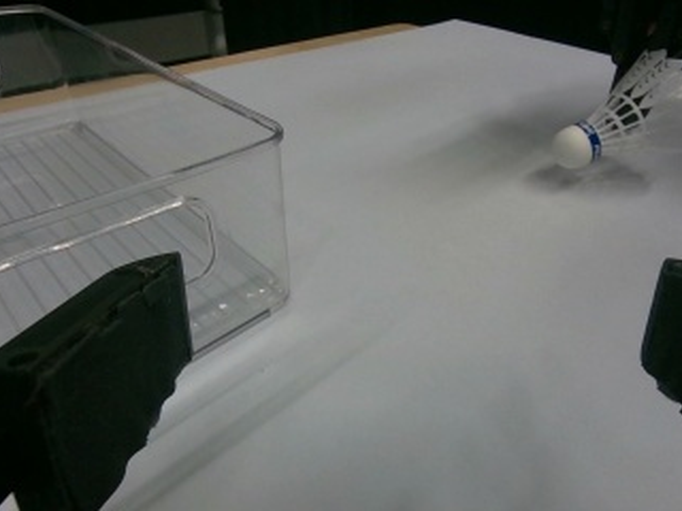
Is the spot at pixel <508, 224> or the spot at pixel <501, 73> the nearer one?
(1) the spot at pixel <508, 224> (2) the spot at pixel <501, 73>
(1)
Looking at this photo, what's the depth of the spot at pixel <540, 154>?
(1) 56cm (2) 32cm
(2)
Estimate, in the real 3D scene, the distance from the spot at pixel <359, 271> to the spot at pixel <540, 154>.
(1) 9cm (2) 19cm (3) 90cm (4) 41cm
(2)
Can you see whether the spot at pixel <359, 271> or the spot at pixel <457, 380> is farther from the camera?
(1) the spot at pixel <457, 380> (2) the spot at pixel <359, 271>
(2)
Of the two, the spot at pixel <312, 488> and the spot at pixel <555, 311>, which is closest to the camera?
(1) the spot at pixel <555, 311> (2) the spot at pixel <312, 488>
(2)
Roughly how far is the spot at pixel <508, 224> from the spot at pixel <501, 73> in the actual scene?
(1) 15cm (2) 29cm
(2)
